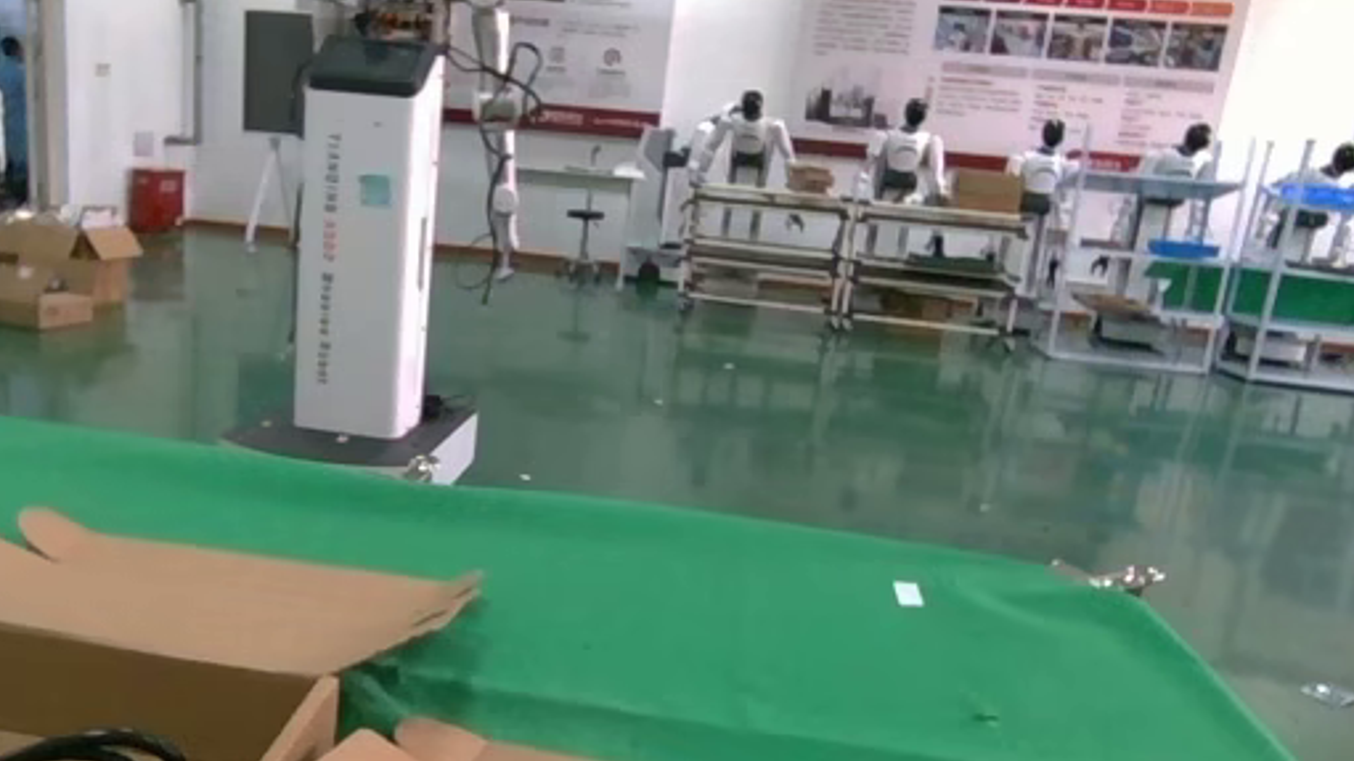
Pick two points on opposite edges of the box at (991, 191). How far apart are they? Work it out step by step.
Physical span ~ 37.5 cm
Edges: (951, 186), (1022, 196)
Span in pixels = sqrt((1022 - 951)**2 + (196 - 186)**2) = 72 px
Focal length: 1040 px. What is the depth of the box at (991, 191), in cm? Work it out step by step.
Depth = focal length * physical span / span in pixels = 1040 * 37.5 / 72 = 541.7 cm
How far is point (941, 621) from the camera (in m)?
0.67
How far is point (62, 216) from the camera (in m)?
5.21
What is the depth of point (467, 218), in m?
6.42
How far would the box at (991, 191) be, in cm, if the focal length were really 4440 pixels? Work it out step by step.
Depth = focal length * physical span / span in pixels = 4440 * 37.5 / 72 = 2312.5 cm
